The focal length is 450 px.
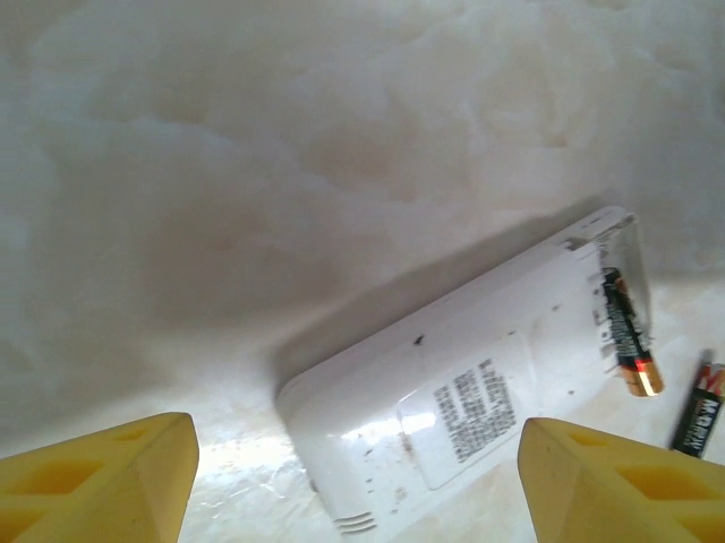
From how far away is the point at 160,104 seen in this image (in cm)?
9.7

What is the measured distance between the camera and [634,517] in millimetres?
58

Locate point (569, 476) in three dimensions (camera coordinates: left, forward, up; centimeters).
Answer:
(-3.6, 7.4, -3.4)

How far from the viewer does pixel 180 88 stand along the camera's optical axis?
0.320 ft

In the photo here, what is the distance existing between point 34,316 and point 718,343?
244 millimetres

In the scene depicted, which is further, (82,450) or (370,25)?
(370,25)

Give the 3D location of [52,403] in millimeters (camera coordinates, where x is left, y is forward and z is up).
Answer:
(67, 98, -28)

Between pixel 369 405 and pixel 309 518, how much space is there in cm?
4.6

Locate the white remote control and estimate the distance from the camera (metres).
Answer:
(476, 384), 0.120 metres

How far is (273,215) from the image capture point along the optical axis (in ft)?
0.36

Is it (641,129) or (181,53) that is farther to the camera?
(641,129)

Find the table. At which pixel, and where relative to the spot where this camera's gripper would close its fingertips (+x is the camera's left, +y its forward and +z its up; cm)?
[634,428], offset (-11.1, 8.3, -2.7)

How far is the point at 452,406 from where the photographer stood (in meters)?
0.12

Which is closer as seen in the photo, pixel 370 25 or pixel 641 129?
pixel 370 25

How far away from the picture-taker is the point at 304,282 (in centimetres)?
11.5

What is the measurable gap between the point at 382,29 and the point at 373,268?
0.06 m

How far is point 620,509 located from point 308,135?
96 mm

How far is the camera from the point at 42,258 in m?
0.09

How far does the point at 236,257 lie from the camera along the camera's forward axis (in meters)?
0.11
